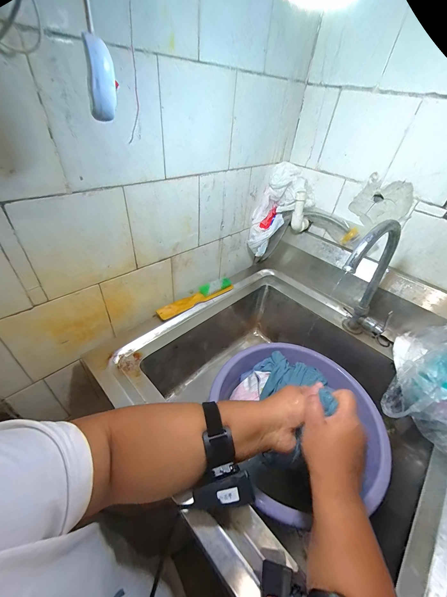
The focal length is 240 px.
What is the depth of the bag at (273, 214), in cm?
61.6
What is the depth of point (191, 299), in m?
0.557
